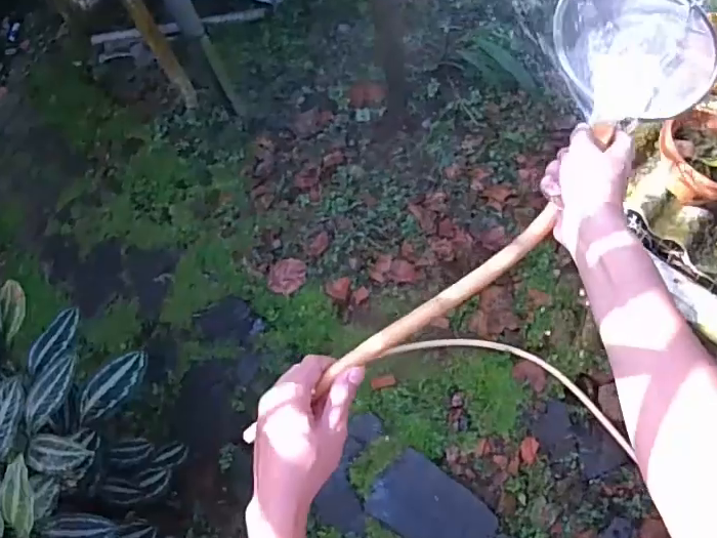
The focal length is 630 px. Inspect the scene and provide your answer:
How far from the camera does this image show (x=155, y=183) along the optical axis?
1.962m

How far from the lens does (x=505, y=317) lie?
5.236ft

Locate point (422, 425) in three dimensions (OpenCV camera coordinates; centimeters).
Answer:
(15.4, 37.9, 149.4)

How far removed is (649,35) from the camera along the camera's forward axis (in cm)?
62.4

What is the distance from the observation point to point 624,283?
1.536 feet

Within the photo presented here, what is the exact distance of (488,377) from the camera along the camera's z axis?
1524 millimetres

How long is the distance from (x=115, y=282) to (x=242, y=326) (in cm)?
46.6

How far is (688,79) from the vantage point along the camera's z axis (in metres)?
0.626

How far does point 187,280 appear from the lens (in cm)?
179.9

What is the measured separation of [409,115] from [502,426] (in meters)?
0.981

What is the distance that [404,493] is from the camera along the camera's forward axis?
4.678 ft

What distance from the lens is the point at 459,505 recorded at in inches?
54.54

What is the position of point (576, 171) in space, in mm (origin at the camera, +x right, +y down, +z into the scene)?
(189, -90, 528)

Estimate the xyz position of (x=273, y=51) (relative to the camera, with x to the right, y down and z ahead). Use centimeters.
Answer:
(-31.0, -78.0, 215.7)

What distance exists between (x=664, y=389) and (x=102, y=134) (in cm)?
213.6
